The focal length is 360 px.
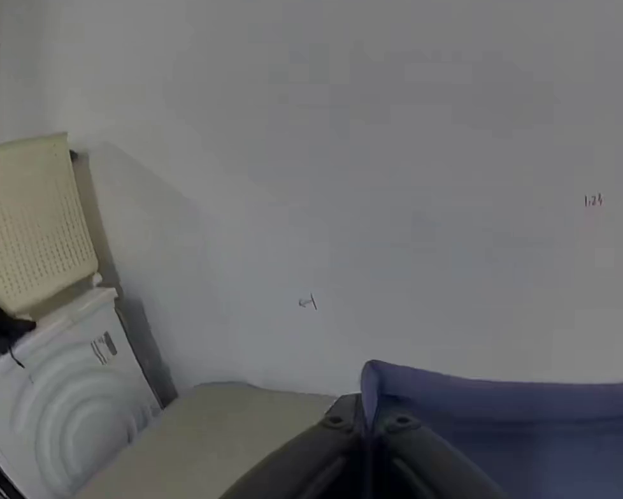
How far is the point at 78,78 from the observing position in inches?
37.83

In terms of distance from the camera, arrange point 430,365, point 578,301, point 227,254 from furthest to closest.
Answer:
point 227,254 > point 430,365 > point 578,301

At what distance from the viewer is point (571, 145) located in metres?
0.527

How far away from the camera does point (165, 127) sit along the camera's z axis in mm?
869

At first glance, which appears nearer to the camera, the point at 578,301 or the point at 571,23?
the point at 571,23

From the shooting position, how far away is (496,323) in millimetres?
689

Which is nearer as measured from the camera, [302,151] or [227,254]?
[302,151]

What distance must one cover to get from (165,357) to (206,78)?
0.895 metres

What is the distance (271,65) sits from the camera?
0.710m

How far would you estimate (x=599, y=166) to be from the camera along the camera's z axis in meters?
0.514

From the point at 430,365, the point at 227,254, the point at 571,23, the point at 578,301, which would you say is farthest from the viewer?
the point at 227,254

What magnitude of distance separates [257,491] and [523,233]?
2.283ft

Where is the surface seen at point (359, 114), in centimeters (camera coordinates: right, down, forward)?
(8.9, -26.6, 67.3)

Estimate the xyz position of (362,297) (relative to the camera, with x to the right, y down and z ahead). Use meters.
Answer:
(0.113, 0.109, 0.796)

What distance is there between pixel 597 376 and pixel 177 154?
3.826ft

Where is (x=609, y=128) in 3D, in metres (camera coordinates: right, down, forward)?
(0.539, -0.230, 0.484)

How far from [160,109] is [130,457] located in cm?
88.1

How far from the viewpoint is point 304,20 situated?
25.65 inches

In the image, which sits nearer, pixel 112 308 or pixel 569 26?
pixel 569 26

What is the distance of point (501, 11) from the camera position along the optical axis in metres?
0.502

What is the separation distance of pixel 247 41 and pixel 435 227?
575 millimetres

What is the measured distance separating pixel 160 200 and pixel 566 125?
3.218 feet

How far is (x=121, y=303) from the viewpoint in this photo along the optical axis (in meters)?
1.164
